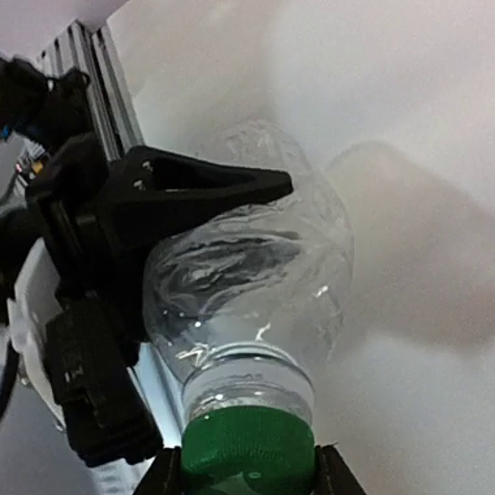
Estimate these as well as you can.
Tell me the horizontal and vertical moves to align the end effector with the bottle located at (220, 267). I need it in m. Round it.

left by 0.01, then up by 0.01

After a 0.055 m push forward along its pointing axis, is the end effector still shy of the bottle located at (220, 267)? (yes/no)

Yes.

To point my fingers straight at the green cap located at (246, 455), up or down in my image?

up

